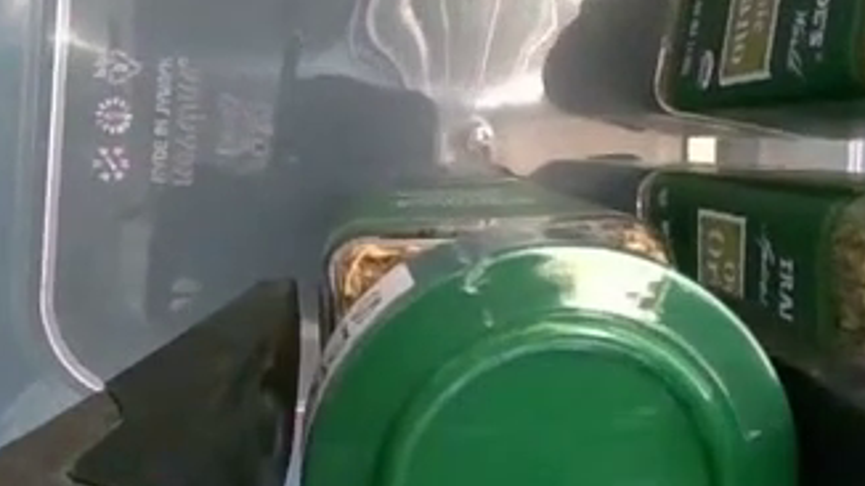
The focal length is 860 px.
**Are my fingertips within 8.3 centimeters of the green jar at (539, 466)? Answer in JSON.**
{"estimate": true}

